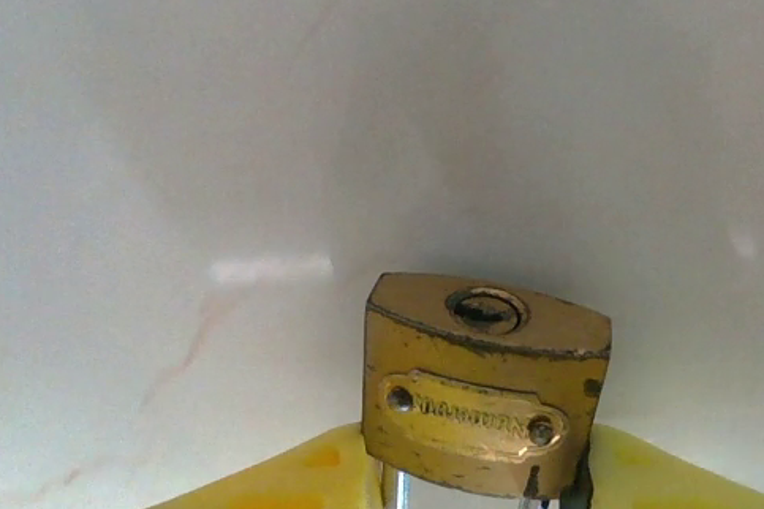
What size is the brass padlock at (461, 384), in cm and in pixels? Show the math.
Physical span ≈ 3.0 cm
Endpoints: (364, 366), (594, 409)
Apparent span = √((594 - 364)² + (409 - 366)²) = 234 px
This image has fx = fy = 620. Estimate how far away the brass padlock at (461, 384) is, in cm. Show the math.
Distance from the camera = focal length · physical span / apparent span = 620 · 3.0 / 234 = 7.9 cm
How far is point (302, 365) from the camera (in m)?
0.10
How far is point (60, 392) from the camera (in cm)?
10.8
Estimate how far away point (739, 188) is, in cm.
7.6
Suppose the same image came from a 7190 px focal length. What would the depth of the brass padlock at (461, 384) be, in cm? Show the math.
Distance from the camera = focal length · physical span / apparent span = 7190 · 3.0 / 234 = 92.2 cm
